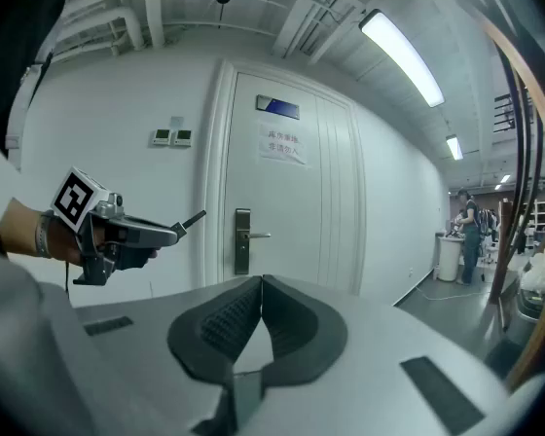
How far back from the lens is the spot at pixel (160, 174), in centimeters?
57.8
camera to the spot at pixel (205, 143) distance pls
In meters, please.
0.642
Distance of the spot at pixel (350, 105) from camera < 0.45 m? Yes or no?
no
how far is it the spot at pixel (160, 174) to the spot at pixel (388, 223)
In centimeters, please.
163.3
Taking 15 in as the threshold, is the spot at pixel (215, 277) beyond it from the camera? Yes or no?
yes
